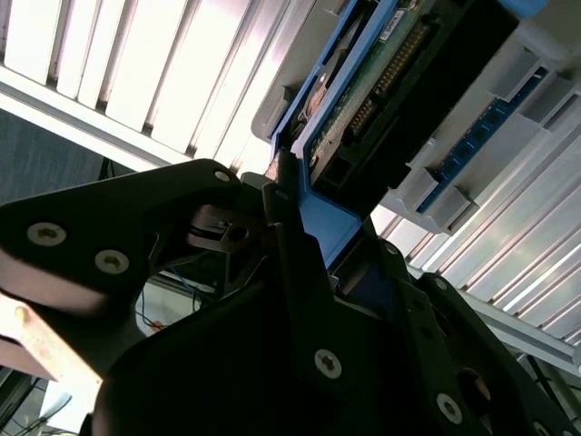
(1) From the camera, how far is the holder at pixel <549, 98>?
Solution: It's 265 millimetres away.
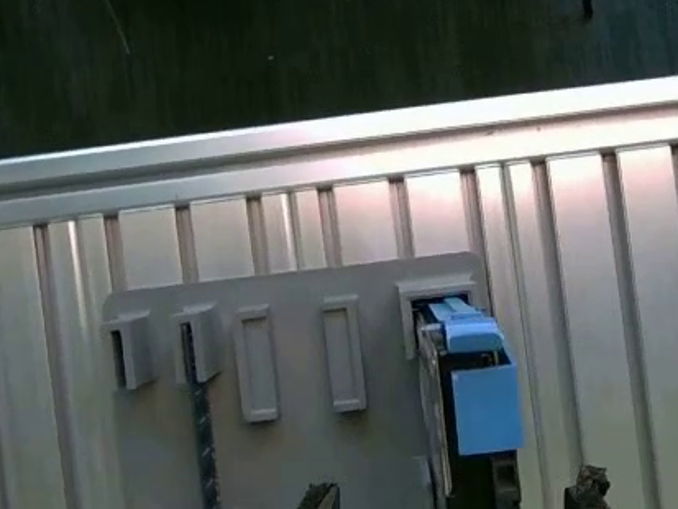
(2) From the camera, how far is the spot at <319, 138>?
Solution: It's 360 millimetres away.
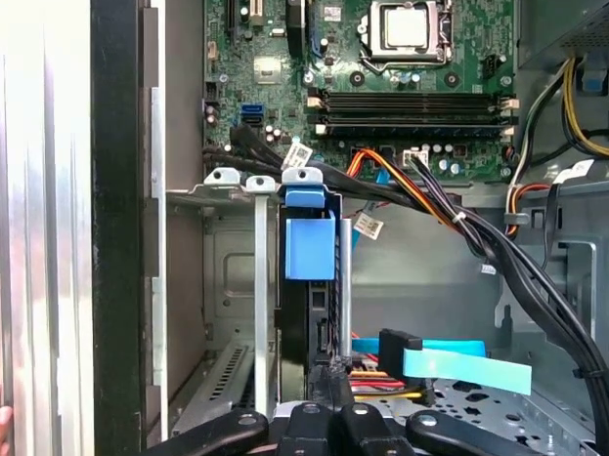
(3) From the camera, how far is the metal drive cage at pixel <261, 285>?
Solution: It's 169 millimetres away.
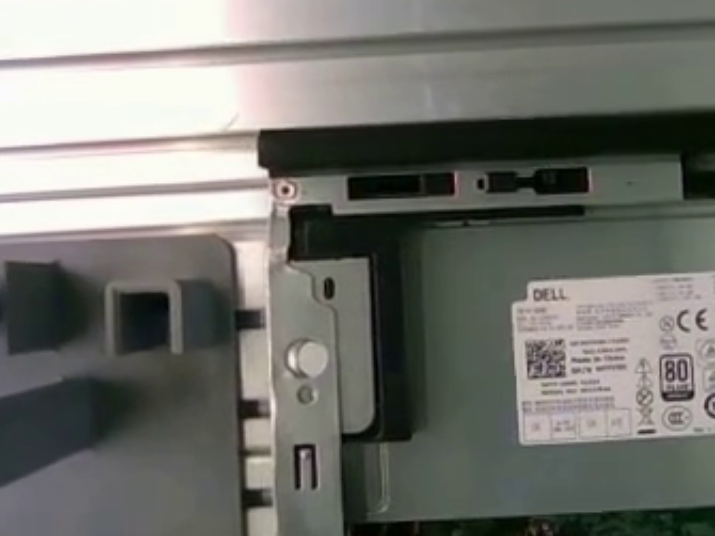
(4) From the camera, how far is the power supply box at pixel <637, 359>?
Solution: It's 213 millimetres away.
